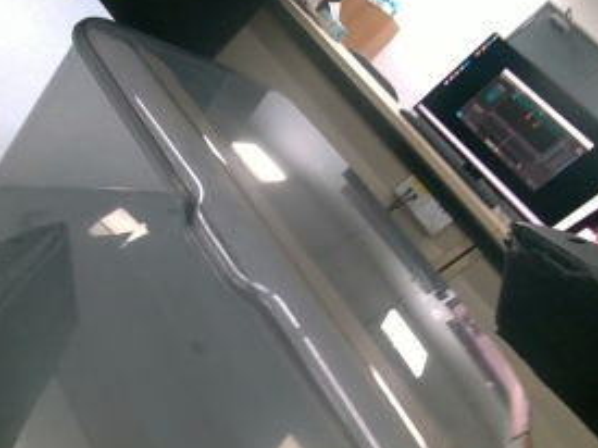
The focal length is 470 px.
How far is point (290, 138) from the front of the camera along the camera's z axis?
259mm

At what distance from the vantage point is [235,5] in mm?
1216

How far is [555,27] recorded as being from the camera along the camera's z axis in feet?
12.239

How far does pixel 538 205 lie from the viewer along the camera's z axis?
1605 millimetres

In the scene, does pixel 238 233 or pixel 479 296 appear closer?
pixel 238 233

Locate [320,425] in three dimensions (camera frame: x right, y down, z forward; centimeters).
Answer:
(0.5, 5.3, 12.9)

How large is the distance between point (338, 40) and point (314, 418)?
1.853 m

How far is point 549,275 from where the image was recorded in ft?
0.282

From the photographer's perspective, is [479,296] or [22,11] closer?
[22,11]

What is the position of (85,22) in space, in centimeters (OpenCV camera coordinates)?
(-8.3, -7.8, 17.2)

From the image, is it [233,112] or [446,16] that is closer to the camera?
[233,112]

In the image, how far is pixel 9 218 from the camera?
0.623 feet

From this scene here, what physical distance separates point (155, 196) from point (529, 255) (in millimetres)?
109

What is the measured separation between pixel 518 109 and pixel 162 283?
169.3cm

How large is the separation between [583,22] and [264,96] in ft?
13.791

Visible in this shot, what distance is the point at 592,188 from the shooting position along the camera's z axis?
1.540 metres

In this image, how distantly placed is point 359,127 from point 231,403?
1.373 meters

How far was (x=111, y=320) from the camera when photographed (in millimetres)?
164

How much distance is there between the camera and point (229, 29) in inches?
48.52

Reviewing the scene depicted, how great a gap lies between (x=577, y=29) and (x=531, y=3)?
37.6 centimetres

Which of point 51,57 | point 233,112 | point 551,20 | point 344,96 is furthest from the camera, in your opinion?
point 551,20

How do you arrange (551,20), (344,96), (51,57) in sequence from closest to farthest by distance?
(51,57)
(344,96)
(551,20)

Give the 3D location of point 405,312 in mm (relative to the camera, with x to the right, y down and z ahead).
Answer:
(44, 37, 208)
